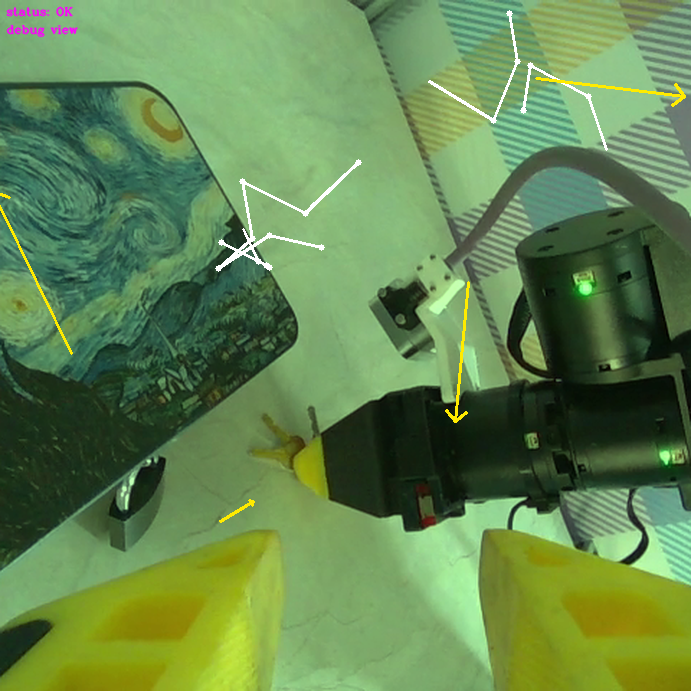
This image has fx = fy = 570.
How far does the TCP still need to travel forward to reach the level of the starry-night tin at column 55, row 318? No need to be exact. 9 cm
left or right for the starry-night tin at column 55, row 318 Left
